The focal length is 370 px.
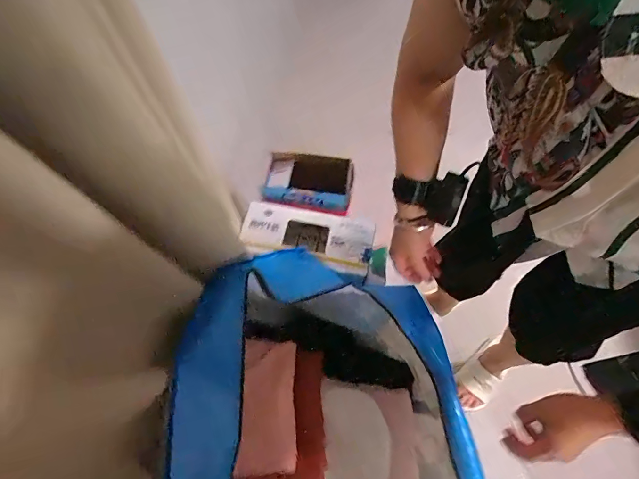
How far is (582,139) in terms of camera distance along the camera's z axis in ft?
0.738

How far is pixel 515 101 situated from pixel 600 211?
9.0 centimetres

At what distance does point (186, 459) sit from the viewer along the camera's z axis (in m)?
0.642

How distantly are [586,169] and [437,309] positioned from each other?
831 millimetres

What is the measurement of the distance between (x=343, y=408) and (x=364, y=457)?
10.4 centimetres

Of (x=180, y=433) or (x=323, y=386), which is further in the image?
(x=323, y=386)

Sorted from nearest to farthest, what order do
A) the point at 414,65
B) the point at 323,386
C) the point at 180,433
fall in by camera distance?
the point at 414,65
the point at 180,433
the point at 323,386

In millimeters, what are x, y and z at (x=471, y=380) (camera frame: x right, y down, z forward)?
(403, 372, 991)

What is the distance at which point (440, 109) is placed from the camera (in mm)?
459

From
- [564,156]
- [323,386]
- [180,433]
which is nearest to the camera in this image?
[564,156]

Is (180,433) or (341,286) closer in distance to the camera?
(180,433)

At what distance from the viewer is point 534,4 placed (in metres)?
0.209

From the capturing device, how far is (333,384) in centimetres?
85.7

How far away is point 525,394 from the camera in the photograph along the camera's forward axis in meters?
0.942

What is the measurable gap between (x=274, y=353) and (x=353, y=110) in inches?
23.51

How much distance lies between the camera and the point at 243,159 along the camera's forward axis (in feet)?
2.668

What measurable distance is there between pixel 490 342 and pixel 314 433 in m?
0.544

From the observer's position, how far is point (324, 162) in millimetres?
894

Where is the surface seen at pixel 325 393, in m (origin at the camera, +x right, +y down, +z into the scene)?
(0.013, 0.349, 0.850)

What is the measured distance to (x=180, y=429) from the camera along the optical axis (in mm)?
649

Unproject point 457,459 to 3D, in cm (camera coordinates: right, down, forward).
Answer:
(22.3, 35.5, 60.6)

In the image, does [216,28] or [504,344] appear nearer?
[216,28]

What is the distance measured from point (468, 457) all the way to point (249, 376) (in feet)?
1.497
